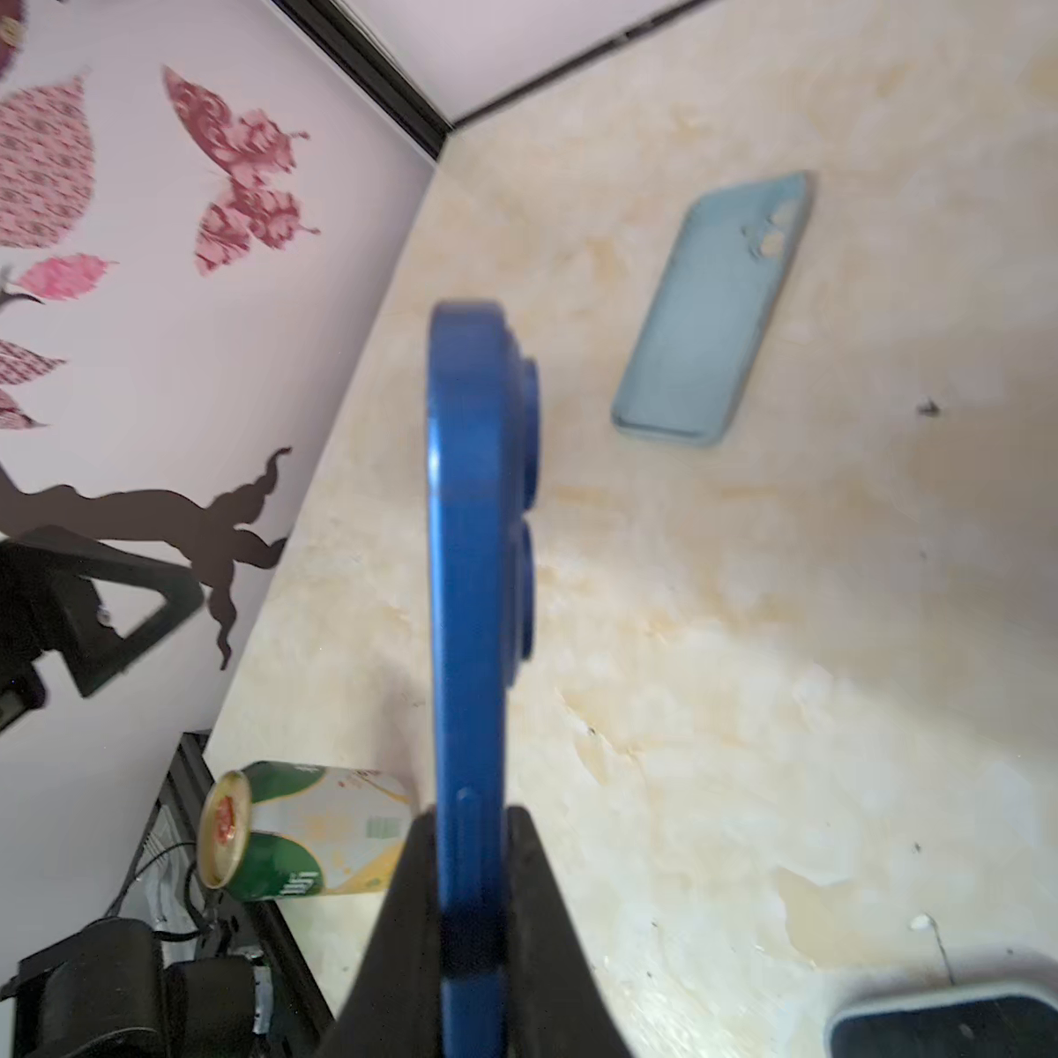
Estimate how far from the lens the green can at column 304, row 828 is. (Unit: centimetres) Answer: approximately 32.2cm
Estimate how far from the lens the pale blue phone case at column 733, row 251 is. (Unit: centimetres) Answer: approximately 34.3cm
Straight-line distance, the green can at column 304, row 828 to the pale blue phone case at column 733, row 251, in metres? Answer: approximately 0.388m
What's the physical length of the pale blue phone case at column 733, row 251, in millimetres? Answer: approximately 152mm
